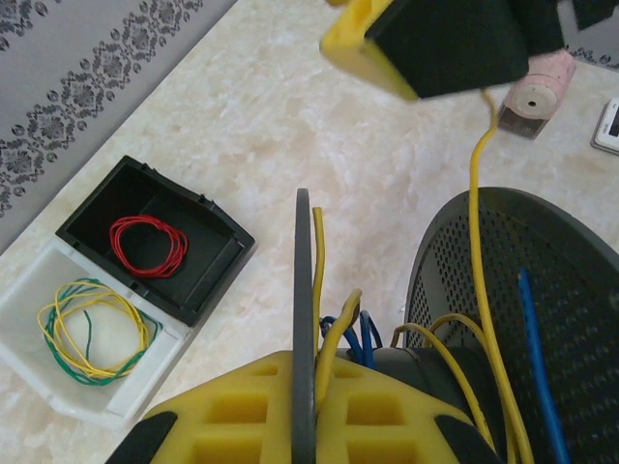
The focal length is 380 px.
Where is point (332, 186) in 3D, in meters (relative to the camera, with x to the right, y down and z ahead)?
(0.038, -0.064, 0.493)

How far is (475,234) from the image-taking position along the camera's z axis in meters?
0.137

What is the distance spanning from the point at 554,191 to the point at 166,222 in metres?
0.486

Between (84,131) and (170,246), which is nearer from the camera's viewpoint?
(170,246)

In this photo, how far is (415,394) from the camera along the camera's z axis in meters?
0.072

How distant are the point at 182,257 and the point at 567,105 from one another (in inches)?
21.29

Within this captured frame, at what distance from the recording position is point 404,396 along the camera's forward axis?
0.071 meters

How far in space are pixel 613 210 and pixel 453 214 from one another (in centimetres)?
41.2

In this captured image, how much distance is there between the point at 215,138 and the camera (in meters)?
0.545

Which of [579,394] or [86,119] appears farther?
[86,119]

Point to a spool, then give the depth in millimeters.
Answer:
(580,319), 94 millimeters

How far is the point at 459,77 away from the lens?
0.125 metres

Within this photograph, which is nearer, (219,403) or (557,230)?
(219,403)

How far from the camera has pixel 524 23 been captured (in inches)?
4.49

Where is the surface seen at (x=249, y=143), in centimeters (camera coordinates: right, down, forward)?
(-7.6, -12.9, 53.5)

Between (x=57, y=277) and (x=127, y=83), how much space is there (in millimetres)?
302

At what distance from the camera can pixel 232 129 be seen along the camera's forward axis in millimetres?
549

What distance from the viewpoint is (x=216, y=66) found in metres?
0.603
